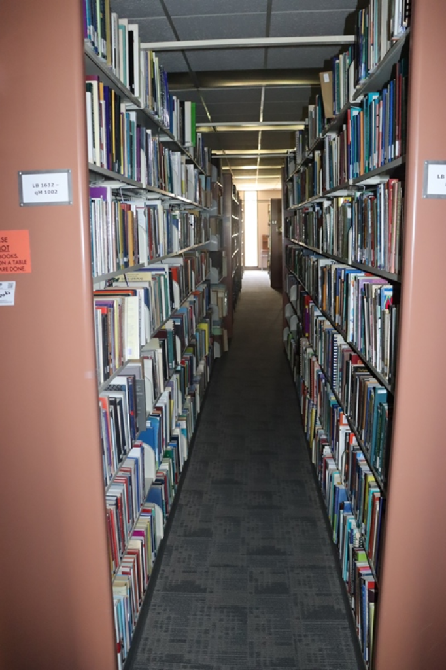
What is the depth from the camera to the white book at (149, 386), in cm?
257.2
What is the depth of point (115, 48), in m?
2.049
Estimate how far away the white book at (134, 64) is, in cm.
225.6
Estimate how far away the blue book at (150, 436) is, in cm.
265.8
